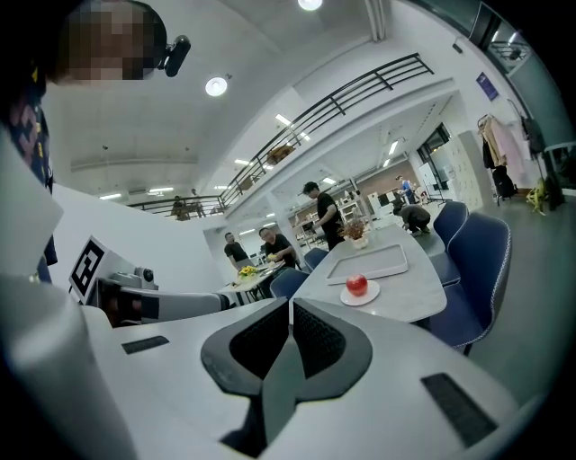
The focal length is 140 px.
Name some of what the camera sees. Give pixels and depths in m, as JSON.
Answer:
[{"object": "apple", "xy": [356, 285], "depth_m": 0.427}]

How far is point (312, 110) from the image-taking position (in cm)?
256.8

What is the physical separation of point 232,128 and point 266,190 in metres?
2.431

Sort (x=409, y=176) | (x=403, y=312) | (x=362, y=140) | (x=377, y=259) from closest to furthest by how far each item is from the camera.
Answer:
(x=403, y=312) → (x=377, y=259) → (x=362, y=140) → (x=409, y=176)

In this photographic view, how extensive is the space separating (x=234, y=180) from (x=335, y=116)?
3.562 metres

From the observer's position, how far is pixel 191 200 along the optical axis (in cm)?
421.8

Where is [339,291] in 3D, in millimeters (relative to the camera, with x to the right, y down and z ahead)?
(216, 256, 537)

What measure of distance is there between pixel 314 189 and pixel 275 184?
1691 millimetres

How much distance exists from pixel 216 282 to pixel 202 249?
2.435ft

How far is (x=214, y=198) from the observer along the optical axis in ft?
15.796

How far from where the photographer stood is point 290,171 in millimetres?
3079

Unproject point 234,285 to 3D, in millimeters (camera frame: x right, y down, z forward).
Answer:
(-603, 585, 1378)

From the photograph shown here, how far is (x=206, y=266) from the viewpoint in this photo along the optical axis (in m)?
2.450

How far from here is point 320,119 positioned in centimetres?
251.2

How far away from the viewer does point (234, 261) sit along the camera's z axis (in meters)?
2.475

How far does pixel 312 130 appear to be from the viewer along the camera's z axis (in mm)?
2687

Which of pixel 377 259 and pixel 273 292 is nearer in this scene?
pixel 377 259

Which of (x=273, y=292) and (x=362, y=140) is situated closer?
(x=273, y=292)
